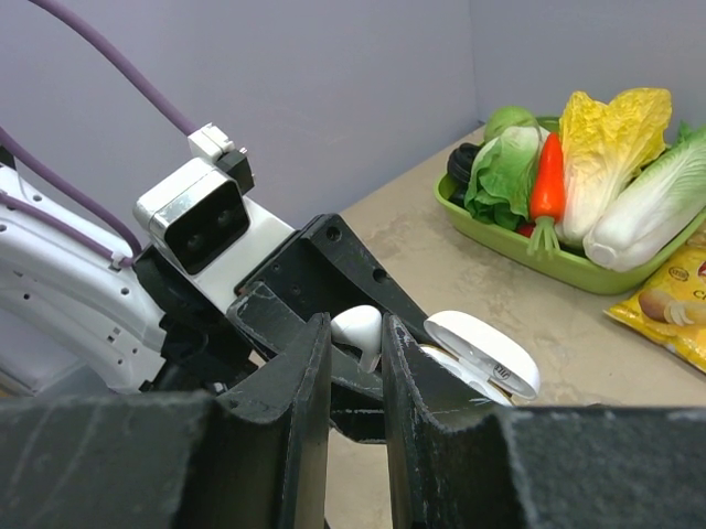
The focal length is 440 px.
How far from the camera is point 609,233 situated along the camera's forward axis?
0.475m

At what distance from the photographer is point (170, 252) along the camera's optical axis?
190mm

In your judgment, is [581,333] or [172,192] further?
[581,333]

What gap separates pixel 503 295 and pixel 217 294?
49.3 centimetres

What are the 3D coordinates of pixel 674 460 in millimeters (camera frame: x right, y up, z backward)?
(23, -14, -31)

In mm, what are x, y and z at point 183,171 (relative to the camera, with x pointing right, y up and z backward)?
(-78, 44, -190)

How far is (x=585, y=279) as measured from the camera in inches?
22.00

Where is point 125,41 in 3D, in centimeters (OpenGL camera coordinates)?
(-31.8, 30.9, -57.5)

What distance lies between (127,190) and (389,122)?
0.493 m

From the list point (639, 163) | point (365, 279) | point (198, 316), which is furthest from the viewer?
point (639, 163)

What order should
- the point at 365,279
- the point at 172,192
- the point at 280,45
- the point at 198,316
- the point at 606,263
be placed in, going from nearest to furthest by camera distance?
1. the point at 172,192
2. the point at 365,279
3. the point at 198,316
4. the point at 606,263
5. the point at 280,45

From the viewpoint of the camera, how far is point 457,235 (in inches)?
28.91

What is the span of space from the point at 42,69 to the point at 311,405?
0.675 meters

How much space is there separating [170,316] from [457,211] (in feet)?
1.509

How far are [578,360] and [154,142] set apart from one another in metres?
0.667

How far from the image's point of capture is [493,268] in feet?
2.178

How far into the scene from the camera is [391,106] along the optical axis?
33.34 inches

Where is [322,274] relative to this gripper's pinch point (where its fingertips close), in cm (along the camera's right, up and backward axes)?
(-1.9, 1.6, -7.8)

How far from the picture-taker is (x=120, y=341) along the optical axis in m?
0.446

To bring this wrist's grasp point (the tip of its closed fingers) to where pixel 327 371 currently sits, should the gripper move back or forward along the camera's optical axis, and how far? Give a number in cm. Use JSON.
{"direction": "back", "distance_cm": 4.0}

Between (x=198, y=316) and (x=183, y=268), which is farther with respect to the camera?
(x=198, y=316)

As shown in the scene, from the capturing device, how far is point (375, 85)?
0.807 m

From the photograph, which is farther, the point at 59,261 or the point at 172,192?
the point at 59,261

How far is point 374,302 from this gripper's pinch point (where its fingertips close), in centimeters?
6.5

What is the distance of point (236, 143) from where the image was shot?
0.722 m

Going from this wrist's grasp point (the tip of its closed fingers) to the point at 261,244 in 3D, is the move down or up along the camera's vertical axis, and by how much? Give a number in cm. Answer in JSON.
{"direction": "up", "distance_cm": 3.2}

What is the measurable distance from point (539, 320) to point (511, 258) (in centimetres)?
12.0
